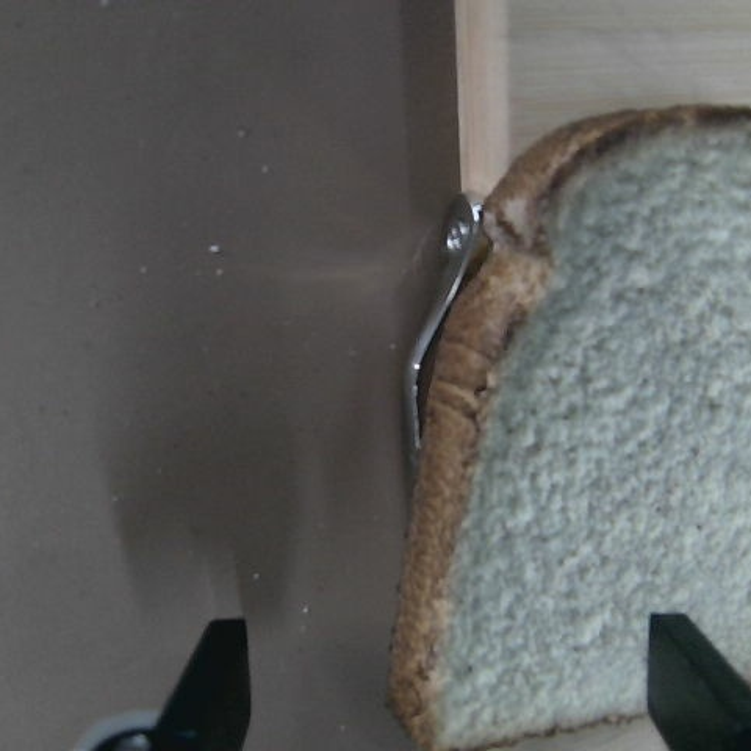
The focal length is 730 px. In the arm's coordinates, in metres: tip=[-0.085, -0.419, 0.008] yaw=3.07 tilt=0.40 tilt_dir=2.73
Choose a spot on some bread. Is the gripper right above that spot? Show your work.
Bread: at (648, 390)
Going straight down, the gripper lands at: (443, 637)
Gap right in the picture ~ 0.038 m
Gap up in the picture ~ 0.056 m
Picture right, in the arm's axes = (cos(yaw), sin(yaw)) = (cos(3.07), sin(3.07)) = (-0.997, 0.072)
Picture up, in the arm's axes = (-sin(yaw), cos(yaw)) = (-0.072, -0.997)
Move = gap right * picture right + gap up * picture up = 0.038 * (-0.997, 0.072) + 0.056 * (-0.072, -0.997) = (-0.042, -0.053) m
Target = tip + move = (-0.085, -0.419) + (-0.042, -0.053) = (-0.127, -0.472) m
Distance to move = sqrt((-0.042)**2 + (-0.053)**2) = 0.068 m
Lined up (within 0.02 m)? 0.068 >= 0.02, so no
